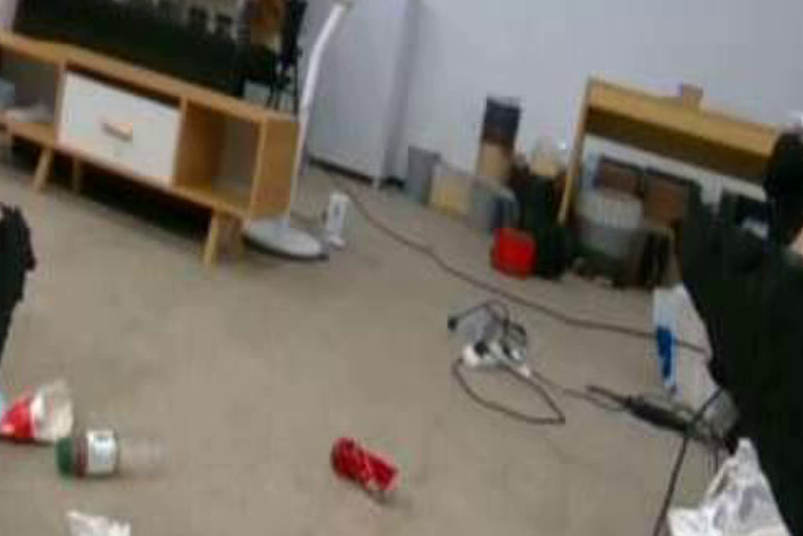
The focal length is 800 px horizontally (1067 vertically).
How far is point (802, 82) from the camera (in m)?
4.874
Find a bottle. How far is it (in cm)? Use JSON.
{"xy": [90, 456], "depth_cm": 128.0}
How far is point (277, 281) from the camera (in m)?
2.650
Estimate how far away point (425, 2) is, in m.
5.457
